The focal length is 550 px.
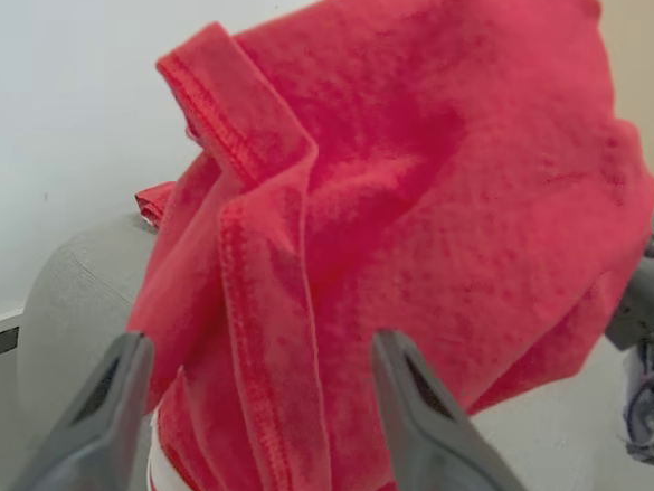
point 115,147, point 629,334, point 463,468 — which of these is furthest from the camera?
point 115,147

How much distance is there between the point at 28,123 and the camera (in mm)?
676

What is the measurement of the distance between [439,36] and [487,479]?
112mm

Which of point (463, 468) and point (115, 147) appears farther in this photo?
point (115, 147)

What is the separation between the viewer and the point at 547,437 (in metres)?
0.458

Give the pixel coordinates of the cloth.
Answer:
(405, 211)

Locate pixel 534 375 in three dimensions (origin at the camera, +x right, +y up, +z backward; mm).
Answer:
(55, -35, -150)

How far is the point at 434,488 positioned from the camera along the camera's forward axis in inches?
2.99

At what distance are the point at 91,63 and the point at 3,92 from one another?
13.0 cm

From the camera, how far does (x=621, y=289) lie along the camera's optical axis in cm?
15.8

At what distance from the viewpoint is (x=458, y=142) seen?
14.4cm

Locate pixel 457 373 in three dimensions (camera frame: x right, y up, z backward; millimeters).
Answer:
(31, -31, -134)

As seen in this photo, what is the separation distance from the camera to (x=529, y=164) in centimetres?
14.6

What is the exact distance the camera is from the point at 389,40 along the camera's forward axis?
0.471 feet

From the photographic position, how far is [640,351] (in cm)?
17.7

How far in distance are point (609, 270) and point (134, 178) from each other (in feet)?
2.726

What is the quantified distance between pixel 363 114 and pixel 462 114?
0.025 m

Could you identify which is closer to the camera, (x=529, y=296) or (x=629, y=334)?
(x=529, y=296)
